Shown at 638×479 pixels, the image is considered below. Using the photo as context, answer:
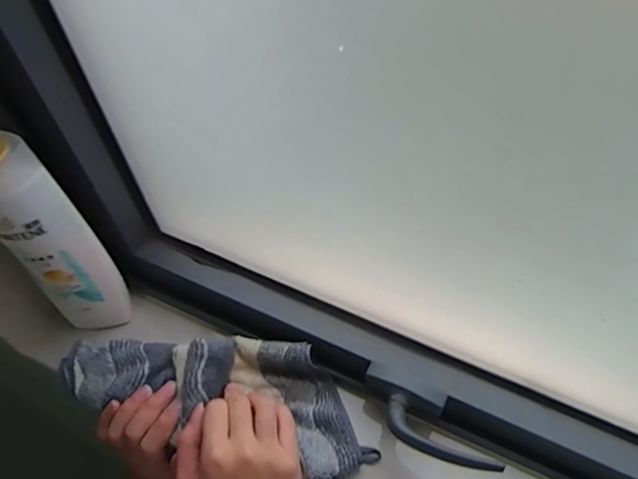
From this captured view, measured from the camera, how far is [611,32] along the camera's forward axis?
0.515 metres

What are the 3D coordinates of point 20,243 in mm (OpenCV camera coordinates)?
(-231, 6, 393)

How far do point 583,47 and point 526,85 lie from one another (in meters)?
0.074

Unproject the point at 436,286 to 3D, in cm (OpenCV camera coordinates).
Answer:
(17.1, 6.9, 63.8)

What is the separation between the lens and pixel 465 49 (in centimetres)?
57.5

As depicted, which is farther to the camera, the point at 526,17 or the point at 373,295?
the point at 373,295

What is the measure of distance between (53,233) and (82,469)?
111.4 centimetres

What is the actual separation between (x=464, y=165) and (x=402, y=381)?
34.9 cm

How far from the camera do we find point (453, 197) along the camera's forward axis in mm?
629

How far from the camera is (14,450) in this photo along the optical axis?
1154 mm

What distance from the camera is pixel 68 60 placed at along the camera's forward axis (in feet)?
1.209

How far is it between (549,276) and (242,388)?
1.331 ft

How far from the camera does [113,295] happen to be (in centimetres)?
47.2

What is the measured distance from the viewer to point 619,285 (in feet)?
1.633

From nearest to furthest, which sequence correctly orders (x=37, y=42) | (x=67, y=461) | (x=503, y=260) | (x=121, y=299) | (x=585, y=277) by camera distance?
(x=37, y=42)
(x=121, y=299)
(x=585, y=277)
(x=503, y=260)
(x=67, y=461)

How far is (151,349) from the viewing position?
1.516 feet

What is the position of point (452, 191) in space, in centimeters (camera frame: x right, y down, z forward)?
(19.0, -6.6, 62.9)

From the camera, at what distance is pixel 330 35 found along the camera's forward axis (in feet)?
1.795

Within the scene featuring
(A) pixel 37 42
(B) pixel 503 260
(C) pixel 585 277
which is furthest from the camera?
(B) pixel 503 260

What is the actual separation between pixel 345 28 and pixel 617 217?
39.4cm

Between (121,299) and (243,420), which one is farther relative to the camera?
(121,299)

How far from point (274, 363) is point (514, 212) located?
38.2cm

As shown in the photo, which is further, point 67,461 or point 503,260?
point 67,461
